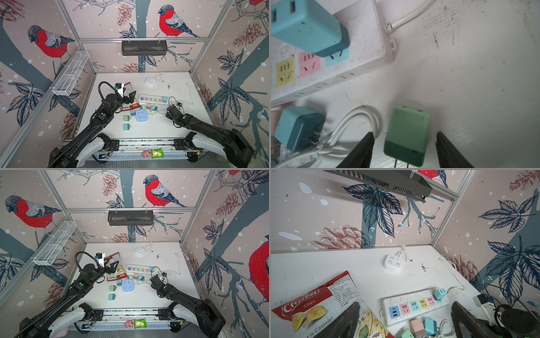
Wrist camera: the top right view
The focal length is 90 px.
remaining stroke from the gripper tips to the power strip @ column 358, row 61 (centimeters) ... 4.5
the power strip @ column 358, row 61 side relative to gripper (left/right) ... left
